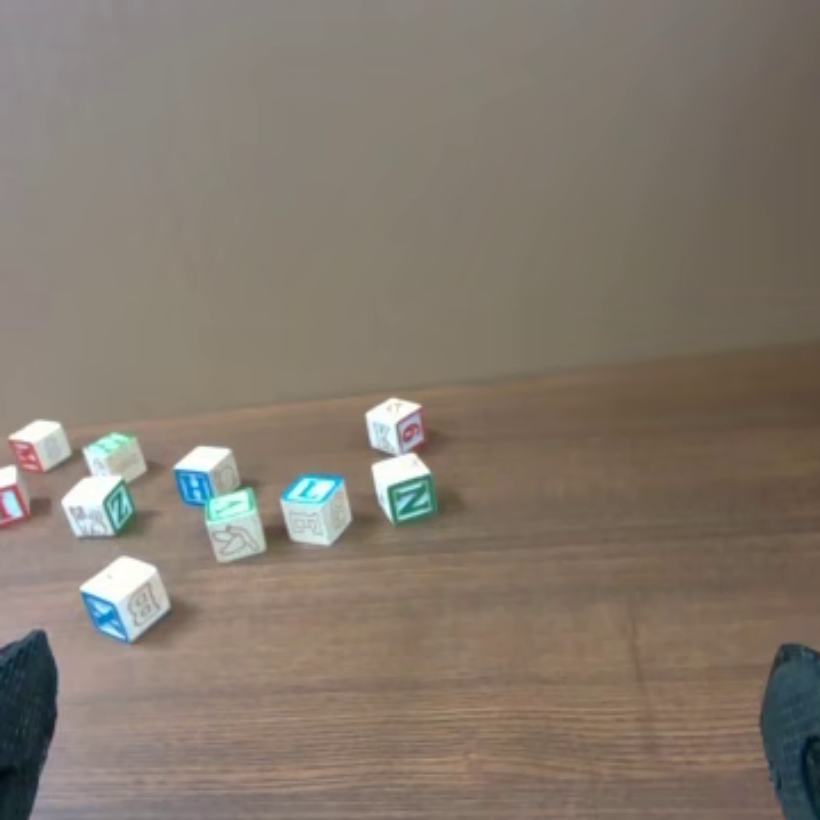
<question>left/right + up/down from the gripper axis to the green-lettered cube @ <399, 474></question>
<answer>left 0.9 centimeters, down 15.4 centimeters</answer>
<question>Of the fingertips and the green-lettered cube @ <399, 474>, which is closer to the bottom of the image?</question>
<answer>the fingertips</answer>
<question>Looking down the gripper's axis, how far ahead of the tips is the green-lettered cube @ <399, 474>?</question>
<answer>approximately 32.3 centimeters</answer>
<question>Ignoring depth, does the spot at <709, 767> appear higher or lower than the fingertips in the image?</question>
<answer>lower</answer>
